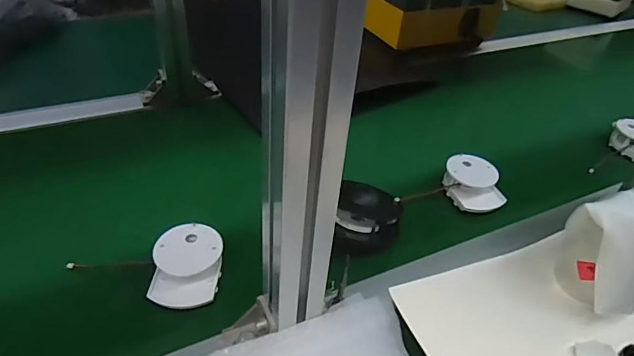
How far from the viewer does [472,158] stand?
0.564 metres

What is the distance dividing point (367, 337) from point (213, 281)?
0.158 metres

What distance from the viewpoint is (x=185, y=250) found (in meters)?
0.427

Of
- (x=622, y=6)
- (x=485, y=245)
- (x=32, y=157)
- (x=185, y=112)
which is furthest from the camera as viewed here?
(x=622, y=6)

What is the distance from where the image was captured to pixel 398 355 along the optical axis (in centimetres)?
36.8

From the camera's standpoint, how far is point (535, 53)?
1280mm

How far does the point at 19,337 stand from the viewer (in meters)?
0.409

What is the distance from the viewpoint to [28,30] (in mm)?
776

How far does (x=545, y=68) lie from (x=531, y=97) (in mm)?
90

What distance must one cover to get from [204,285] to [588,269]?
37.1 cm

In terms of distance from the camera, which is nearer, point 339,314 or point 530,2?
point 339,314

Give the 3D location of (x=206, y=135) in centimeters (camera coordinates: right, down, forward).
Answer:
(-19.1, -7.3, 75.5)

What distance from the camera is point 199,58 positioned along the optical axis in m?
0.654

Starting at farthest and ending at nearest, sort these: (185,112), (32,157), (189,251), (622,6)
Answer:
(622,6) > (32,157) > (185,112) > (189,251)

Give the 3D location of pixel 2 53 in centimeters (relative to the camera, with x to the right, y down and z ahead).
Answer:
(-52.5, -20.9, 73.3)

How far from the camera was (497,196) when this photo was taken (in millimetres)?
548

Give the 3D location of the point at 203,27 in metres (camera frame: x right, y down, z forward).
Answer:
(-0.164, -0.218, 0.631)

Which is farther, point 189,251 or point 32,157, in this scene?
point 32,157

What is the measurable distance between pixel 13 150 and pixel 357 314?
28.30 inches

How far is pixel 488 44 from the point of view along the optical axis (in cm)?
90.1

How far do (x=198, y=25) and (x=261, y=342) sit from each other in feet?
1.514

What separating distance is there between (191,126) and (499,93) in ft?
3.219

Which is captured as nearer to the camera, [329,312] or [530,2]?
[329,312]
